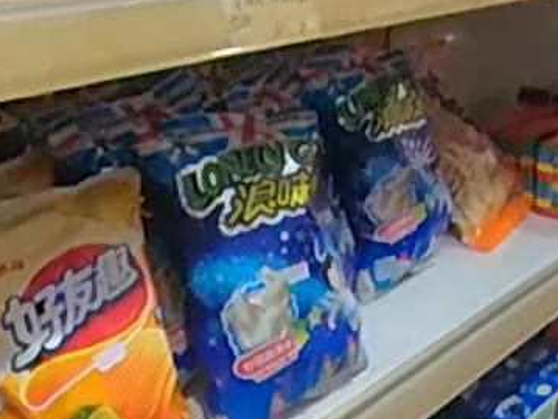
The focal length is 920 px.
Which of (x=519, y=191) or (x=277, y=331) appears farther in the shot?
(x=519, y=191)

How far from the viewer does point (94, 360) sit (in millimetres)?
585

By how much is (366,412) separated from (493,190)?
1.413 feet

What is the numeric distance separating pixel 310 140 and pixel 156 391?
228 mm

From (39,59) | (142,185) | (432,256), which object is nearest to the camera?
(39,59)

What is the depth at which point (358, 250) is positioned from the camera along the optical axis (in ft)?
2.901

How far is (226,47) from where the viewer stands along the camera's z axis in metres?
0.513

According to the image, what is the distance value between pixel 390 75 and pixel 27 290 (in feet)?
1.610

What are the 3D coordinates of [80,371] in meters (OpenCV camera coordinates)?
(-0.122, 0.100, 0.577)

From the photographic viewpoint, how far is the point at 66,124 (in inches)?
26.31

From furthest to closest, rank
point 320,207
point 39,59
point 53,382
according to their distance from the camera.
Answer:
point 320,207
point 53,382
point 39,59

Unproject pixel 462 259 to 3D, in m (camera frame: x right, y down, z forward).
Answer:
(0.198, 0.055, 0.986)

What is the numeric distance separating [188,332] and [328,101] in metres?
0.297

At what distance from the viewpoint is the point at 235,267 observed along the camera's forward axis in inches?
25.95

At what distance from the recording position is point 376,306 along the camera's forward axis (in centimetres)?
94.7

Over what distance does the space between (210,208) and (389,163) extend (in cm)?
29.1

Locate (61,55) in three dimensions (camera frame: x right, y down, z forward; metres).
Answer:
(-0.112, -0.080, 0.480)

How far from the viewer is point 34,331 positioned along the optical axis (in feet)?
1.890

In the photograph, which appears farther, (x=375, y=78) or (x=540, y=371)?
(x=540, y=371)

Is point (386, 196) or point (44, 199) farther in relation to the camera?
point (386, 196)

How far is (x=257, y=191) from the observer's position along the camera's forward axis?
67.1 cm

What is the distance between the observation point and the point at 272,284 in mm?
667

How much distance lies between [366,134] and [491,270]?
0.747ft
